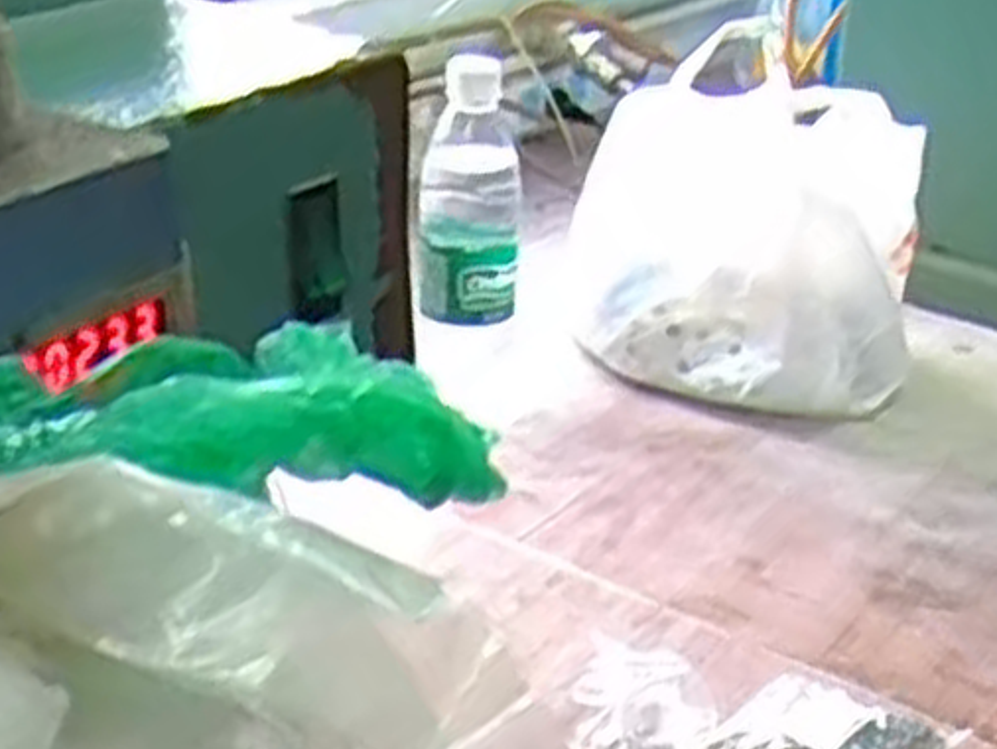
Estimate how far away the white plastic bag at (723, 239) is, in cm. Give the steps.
Edge pixels: (757, 16), (754, 411)
Real size ≈ 25.9 cm
Size in pixels = √((757 − 754)² + (411 − 16)²) = 395 px
Focal length ≈ 1500 px
Distance from the camera = focal length × real size / size in pixels = 1500 × 25.9 / 395 = 98.4 cm
